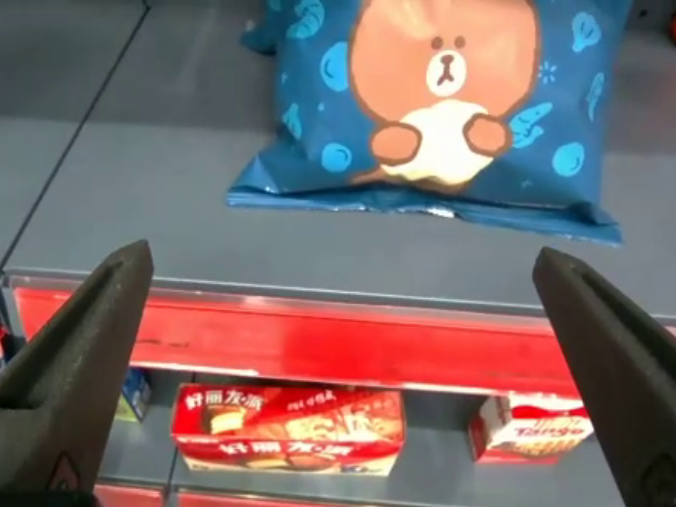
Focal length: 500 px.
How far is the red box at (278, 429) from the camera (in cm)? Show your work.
Actual span: about 24.0 cm
Opposite edges: (173, 426), (403, 433)
Apparent span = sqrt((403 - 173)^2 + (433 - 426)^2) = 230 px
Depth = focal length * actual span / apparent span = 500 * 24.0 / 230 = 52.2 cm
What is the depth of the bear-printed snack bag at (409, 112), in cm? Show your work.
Actual span: about 16.1 cm
Opposite edges: (276, 107), (603, 120)
Apparent span = sqrt((603 - 276)^2 + (120 - 107)^2) = 327 px
Depth = focal length * actual span / apparent span = 500 * 16.1 / 327 = 24.6 cm
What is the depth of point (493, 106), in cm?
22.9
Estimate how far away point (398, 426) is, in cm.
53.0
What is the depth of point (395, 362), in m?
0.258
